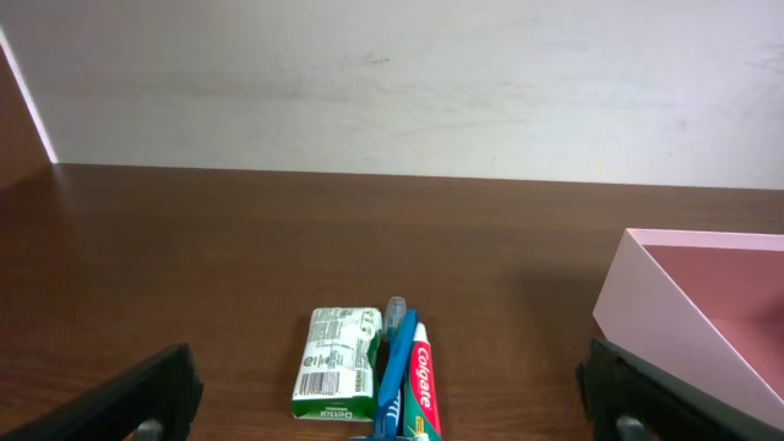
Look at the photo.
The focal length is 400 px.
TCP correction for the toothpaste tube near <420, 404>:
Right by 1.8 centimetres; down by 14.6 centimetres.
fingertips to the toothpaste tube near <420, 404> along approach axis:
10.7 centimetres.
